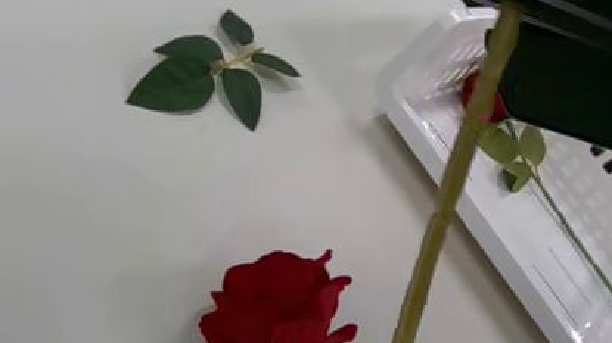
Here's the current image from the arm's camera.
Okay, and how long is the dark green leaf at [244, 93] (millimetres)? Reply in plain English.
Lengthwise, the dark green leaf at [244, 93] comes in at around 48 millimeters.
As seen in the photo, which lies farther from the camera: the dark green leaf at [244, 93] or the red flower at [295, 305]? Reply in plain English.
Of the pair the dark green leaf at [244, 93] and the red flower at [295, 305], the one farther out is the dark green leaf.
